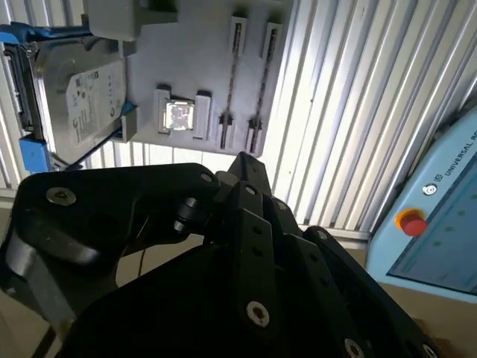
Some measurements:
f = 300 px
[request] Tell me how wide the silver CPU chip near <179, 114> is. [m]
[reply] 0.03
